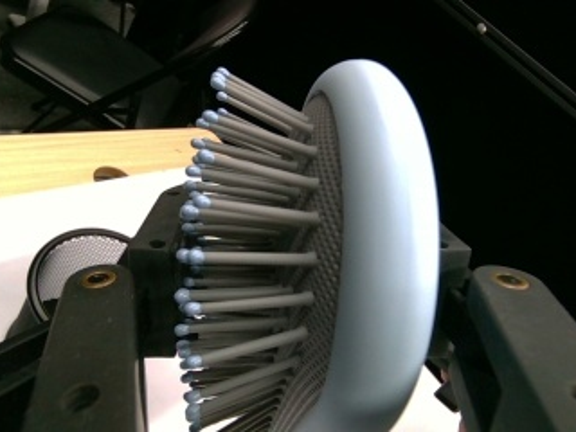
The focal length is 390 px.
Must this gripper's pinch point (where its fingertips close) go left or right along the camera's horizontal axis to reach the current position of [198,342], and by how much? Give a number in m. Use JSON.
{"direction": "left", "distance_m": 0.019}

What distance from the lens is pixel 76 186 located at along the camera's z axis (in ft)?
1.296

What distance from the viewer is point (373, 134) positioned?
0.236 feet

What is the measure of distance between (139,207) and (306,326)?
1.286 feet

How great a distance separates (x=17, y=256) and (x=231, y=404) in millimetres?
316

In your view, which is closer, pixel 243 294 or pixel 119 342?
pixel 119 342

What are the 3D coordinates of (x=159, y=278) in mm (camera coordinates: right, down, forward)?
(-27, 13, 80)

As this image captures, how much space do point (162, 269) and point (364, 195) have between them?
4.3cm

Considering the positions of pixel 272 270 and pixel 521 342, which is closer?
pixel 521 342

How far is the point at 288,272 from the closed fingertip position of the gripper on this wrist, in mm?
28

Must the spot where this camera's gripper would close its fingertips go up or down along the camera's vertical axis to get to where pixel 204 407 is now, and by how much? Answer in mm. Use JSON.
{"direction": "down", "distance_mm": 33}

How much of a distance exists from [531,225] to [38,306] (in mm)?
1138

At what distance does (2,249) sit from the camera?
1.007 ft

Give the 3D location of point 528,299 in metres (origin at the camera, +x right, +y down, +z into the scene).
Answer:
(0.043, 0.015, 0.074)

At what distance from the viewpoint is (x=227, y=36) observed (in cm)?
78.3

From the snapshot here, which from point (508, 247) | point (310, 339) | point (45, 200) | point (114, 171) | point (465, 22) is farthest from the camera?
point (508, 247)

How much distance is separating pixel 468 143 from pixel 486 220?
8.48 inches

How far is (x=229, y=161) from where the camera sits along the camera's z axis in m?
0.084

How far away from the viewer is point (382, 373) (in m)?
0.067

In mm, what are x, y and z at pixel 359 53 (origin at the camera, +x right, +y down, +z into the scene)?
(198, -460, 1117)

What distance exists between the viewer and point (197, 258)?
7.8cm

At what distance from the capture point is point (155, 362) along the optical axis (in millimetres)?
330

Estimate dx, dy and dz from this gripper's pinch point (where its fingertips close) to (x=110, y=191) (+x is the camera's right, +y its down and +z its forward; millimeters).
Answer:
(-198, -35, 306)

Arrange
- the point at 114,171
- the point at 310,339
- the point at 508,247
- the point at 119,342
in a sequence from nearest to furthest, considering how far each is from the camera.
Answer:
the point at 119,342
the point at 310,339
the point at 114,171
the point at 508,247

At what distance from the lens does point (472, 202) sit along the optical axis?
109.9cm
